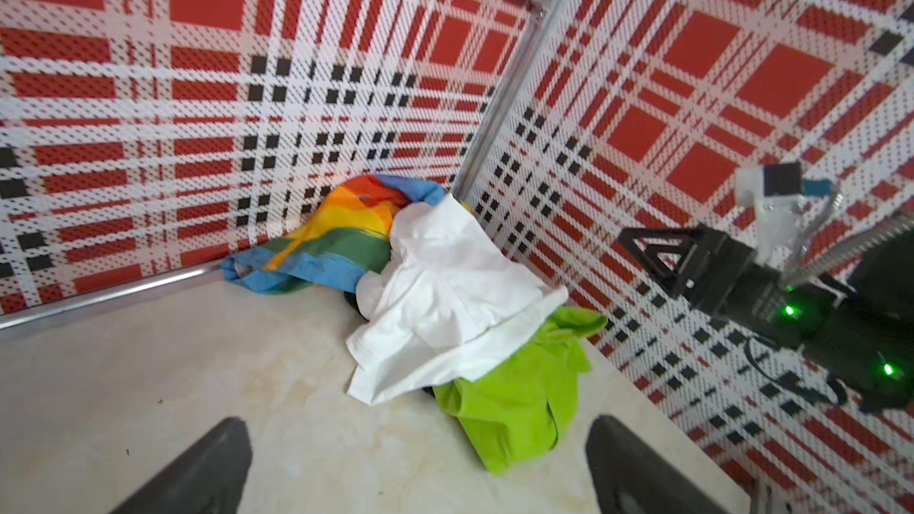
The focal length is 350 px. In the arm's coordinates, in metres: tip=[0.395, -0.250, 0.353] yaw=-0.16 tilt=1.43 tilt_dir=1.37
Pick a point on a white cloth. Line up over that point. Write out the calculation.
White cloth: at (454, 306)
Where the gripper would land: below the picture
Offset right in the picture ~ 0.119 m
Offset up in the picture ~ 0.274 m
Picture right, in the arm's axes = (cos(yaw), sin(yaw)) = (cos(-0.16), sin(-0.16)) = (0.987, -0.159)
Picture up, in the arm's axes = (-sin(yaw), cos(yaw)) = (0.159, 0.987)
Move = offset right * picture right + offset up * picture up = 0.119 * (0.987, -0.159) + 0.274 * (0.159, 0.987) = (0.161, 0.252) m
New position = tip + move = (0.395, -0.250) + (0.161, 0.252) = (0.556, 0.002) m
Length of the move = sqrt(0.161**2 + 0.252**2) = 0.299 m
Lined up already (within 0.02 m)? 0.299 >= 0.02, so no
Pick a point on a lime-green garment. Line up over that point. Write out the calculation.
Lime-green garment: at (513, 408)
Where the gripper would land: below the picture
Offset right in the picture ~ 0.200 m
Offset up in the picture ~ 0.182 m
Picture right, in the arm's axes = (cos(yaw), sin(yaw)) = (cos(-0.16), sin(-0.16)) = (0.987, -0.159)
Picture up, in the arm's axes = (-sin(yaw), cos(yaw)) = (0.159, 0.987)
Move = offset right * picture right + offset up * picture up = 0.200 * (0.987, -0.159) + 0.182 * (0.159, 0.987) = (0.226, 0.148) m
New position = tip + move = (0.395, -0.250) + (0.226, 0.148) = (0.621, -0.102) m
Length of the move = sqrt(0.226**2 + 0.148**2) = 0.270 m
Lined up already (within 0.02 m)? 0.270 >= 0.02, so no
